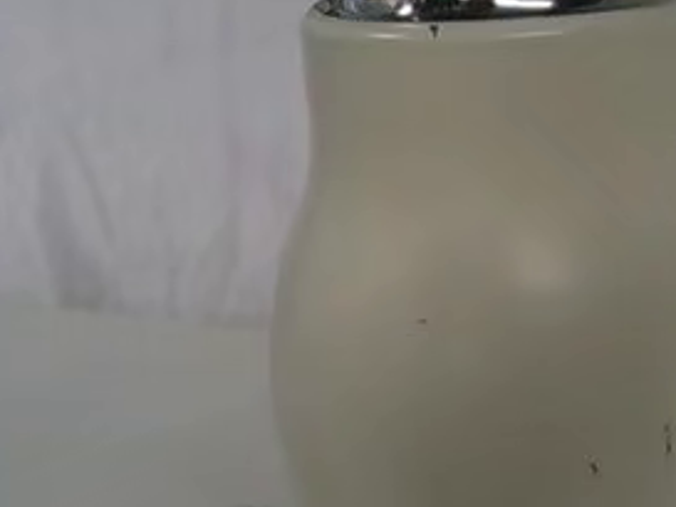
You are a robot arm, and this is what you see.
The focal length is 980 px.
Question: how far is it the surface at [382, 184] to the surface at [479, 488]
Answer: 37 mm

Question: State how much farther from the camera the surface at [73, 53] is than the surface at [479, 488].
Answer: 552 mm

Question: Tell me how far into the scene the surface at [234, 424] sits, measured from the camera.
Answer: 476 mm

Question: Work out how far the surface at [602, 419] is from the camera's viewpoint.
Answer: 109 mm

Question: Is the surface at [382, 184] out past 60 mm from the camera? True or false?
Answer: True

